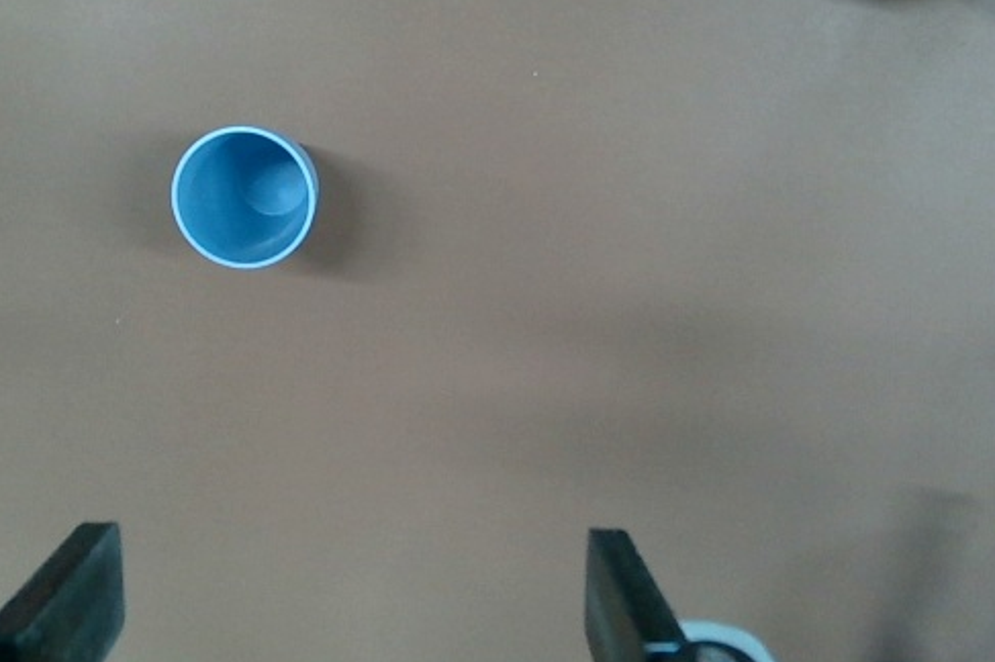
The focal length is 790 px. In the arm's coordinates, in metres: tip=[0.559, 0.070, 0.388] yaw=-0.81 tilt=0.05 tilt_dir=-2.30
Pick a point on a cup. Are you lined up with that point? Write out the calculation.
Cup: pixel (242, 182)
Going straight down, the gripper lands at: (390, 250)
Gap right in the image ≈ -0.100 m
Gap up in the image ≈ 0.049 m
Image right, in the arm's axes = (cos(yaw), sin(yaw)) = (cos(-0.81), sin(-0.81)) = (0.689, -0.724)
Image up, in the arm's axes = (-sin(yaw), cos(yaw)) = (0.724, 0.689)
Move = gap right · image right + gap up · image up = -0.100 · (0.689, -0.724) + 0.049 · (0.724, 0.689) = (-0.033, 0.106) m
Goal = tip + move = (0.559, 0.070) + (-0.033, 0.106) = (0.526, 0.176) m
Length of the move = √((-0.033)² + 0.106²) = 0.111 m
Lined up (within 0.02 m)? 0.111 ≥ 0.02, so no
